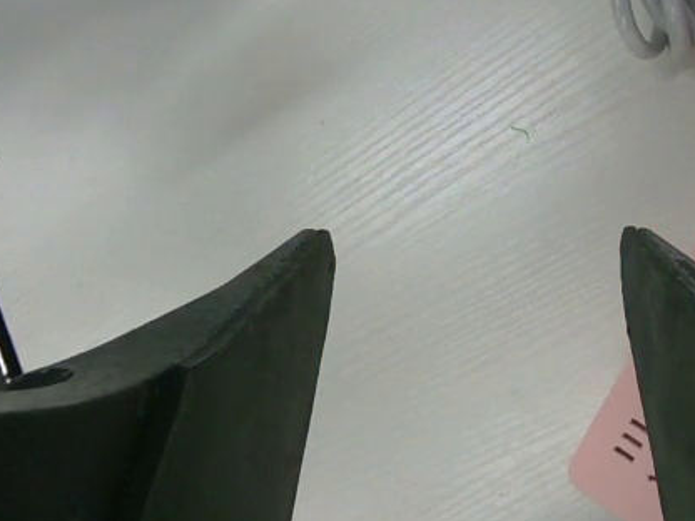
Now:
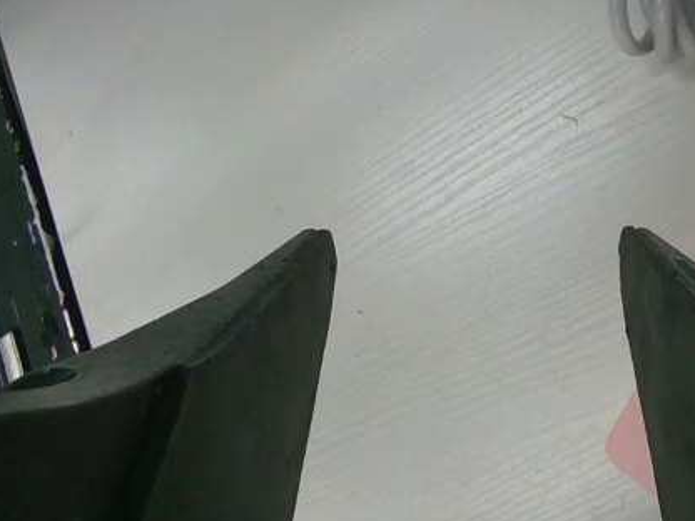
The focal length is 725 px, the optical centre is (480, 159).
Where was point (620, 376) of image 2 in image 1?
[581, 395]
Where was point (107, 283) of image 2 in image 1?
[41, 315]
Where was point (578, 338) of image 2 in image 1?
[537, 357]
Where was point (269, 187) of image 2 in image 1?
[209, 210]
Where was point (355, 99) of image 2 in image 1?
[295, 114]
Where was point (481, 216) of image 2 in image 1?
[433, 234]
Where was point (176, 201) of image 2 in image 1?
[110, 226]
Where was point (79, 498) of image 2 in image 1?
on the gripper
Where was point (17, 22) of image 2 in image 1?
out of view
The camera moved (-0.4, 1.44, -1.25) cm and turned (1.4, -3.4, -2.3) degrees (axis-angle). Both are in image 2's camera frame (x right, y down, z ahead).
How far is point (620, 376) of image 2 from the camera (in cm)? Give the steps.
In image 1: (581, 395)
Lens distortion: small
Without the rotation = (581, 395) rotated by (-1.4, 3.4, 2.3) degrees = (616, 422)
Shift in y = 422 − 376 = 46 px
Pixels from centre = 422 − 159 = 263 px
Depth = (focal length × move down − pixels from centre × move ahead) ÷ shift = (725 × 1.44 − 263 × (-1.25)) ÷ 46 = (1044 − (-328.75)) ÷ 46 = 1372.75 ÷ 46 = 29.8 cm
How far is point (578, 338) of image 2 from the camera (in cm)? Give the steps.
In image 1: (537, 357)
Lens distortion: small
Without the rotation = (537, 357) rotated by (-1.4, 3.4, 2.3) degrees = (573, 380)
Shift in y = 380 − 338 = 42 px
Pixels from centre = 380 − 159 = 221 px
Depth = (focal length × move down − pixels from centre × move ahead) ÷ shift = (725 × 1.44 − 221 × (-1.25)) ÷ 42 = (1044 − (-276.25)) ÷ 42 = 1320.25 ÷ 42 = 31.4 cm
